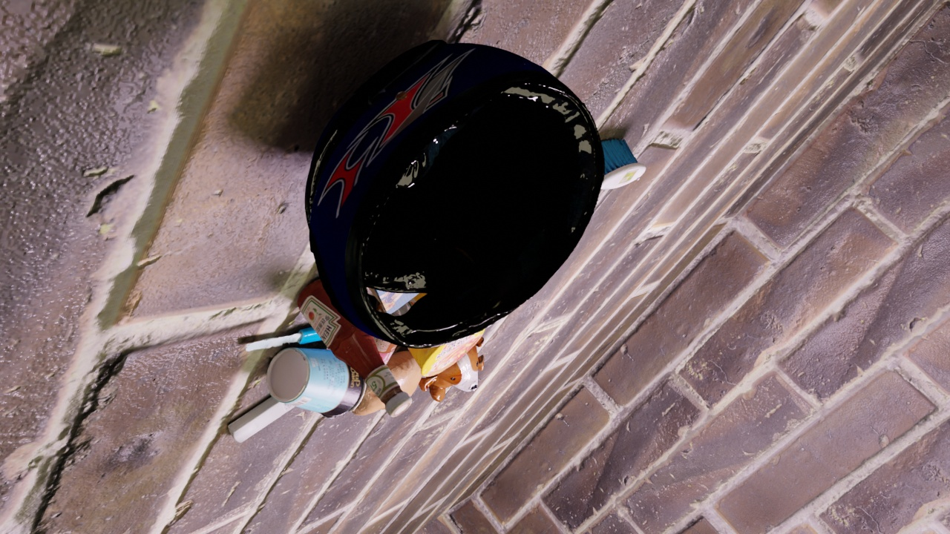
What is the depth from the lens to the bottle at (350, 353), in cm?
87.6
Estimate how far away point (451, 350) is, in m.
1.11
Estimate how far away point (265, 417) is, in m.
1.07
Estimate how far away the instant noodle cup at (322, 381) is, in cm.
100.7
